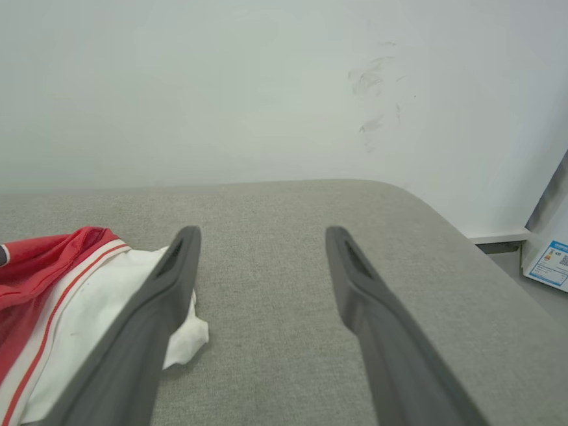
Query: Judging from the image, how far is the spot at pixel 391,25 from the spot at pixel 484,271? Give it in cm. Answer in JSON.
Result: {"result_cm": 43.3}
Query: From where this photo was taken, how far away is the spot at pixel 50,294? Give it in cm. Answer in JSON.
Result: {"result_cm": 21.0}
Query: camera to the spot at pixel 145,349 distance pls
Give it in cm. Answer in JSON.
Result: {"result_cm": 6.8}
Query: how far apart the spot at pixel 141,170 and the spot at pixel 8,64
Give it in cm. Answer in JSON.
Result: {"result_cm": 25.6}
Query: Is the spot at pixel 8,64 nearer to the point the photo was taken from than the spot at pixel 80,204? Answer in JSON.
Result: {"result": false}
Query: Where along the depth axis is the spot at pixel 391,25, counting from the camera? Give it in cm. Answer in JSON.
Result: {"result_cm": 54.2}
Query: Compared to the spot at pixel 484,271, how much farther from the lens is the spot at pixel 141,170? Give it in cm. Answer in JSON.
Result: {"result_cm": 26.1}
